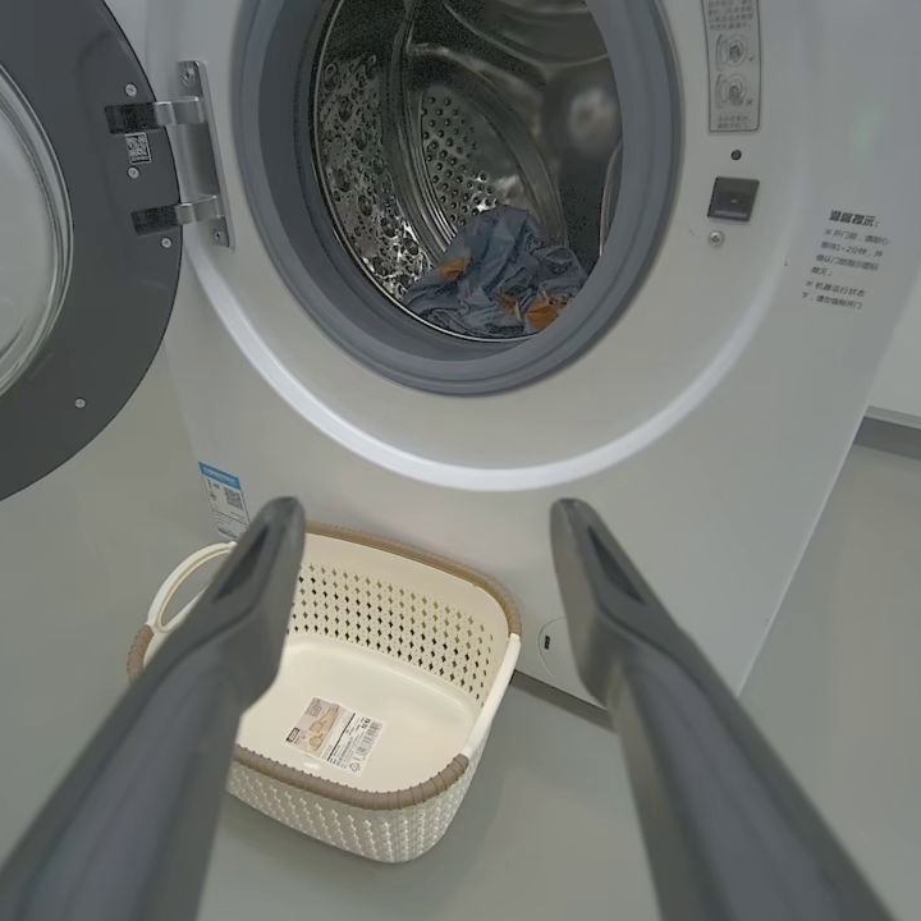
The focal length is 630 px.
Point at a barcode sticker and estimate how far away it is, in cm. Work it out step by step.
Location: (337, 733)
Opposite edges: (301, 717), (371, 750)
Apparent size = sqrt((371 - 301)^2 + (750 - 717)^2) = 77 px
Physical size: about 7.3 cm
Depth = focal length * physical size / apparent size = 630 * 7.3 / 77 = 59.7 cm
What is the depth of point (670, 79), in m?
0.312
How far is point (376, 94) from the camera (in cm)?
69.9
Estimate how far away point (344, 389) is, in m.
0.550
